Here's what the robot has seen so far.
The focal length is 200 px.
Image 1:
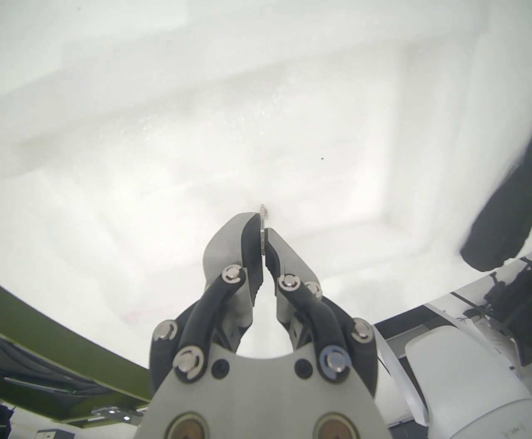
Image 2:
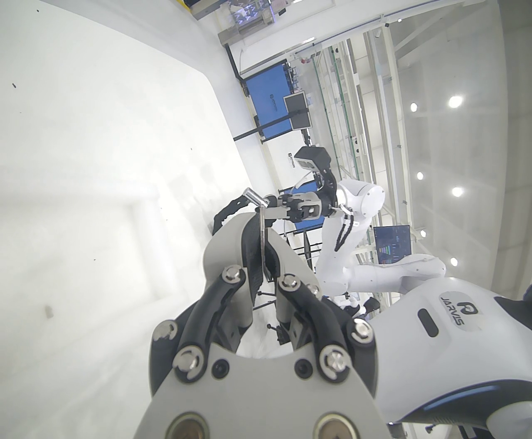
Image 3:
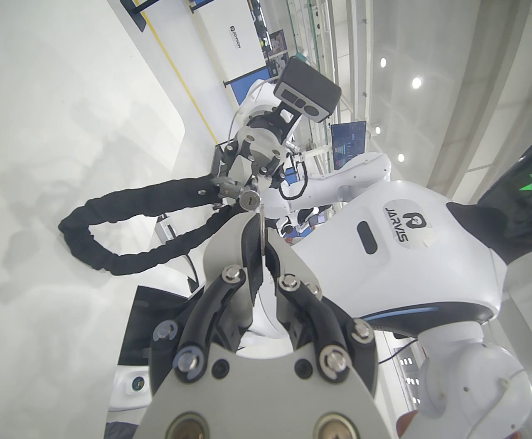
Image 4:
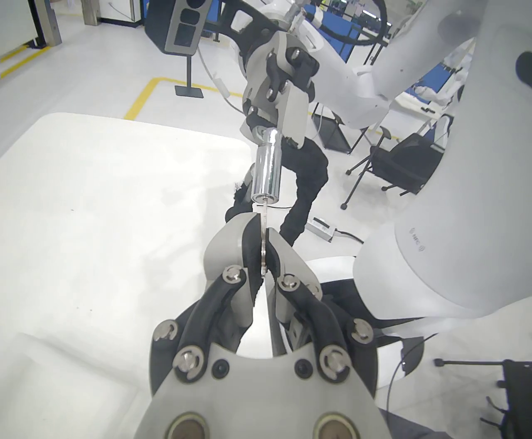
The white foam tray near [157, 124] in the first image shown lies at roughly 0.124 m from the camera.
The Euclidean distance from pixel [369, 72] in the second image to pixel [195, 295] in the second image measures 6.459 m.
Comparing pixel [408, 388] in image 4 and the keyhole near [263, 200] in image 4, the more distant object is pixel [408, 388] in image 4.
